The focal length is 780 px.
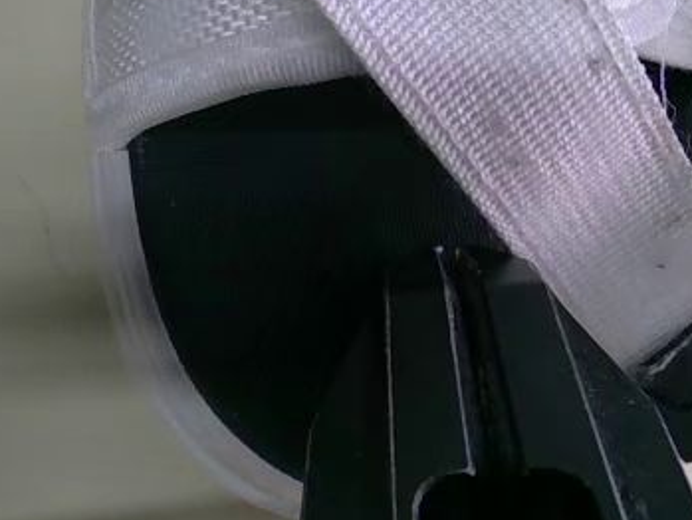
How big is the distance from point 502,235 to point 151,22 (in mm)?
47

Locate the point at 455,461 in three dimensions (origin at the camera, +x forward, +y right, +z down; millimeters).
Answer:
(61, 9, 16)

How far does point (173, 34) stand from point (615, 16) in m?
0.049

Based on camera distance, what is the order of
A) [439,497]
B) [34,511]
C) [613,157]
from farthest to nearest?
[34,511]
[613,157]
[439,497]

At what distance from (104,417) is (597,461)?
7.9 centimetres

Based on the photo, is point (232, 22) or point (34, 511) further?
point (34, 511)

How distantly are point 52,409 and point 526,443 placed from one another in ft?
0.259

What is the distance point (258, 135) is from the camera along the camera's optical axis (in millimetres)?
95

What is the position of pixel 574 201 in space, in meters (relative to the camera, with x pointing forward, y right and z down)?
(0.090, 0.027, -0.007)

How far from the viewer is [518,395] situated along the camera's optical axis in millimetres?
66

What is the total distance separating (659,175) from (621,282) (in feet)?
0.046

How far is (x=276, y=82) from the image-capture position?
8.1cm

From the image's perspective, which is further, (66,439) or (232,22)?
(66,439)

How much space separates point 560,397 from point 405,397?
0.013m

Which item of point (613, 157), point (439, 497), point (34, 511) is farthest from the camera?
point (34, 511)

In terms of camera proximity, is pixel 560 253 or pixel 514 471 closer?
pixel 514 471

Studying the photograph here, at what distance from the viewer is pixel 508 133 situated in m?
0.085

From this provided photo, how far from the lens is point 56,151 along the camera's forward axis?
128 millimetres

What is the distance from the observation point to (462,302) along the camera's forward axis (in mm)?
84

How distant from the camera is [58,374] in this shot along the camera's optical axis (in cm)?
11.7

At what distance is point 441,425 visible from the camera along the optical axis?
65 mm

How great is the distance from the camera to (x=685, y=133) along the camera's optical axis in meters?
0.096

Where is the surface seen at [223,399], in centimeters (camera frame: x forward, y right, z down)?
(10.1, -1.6, 1.8)
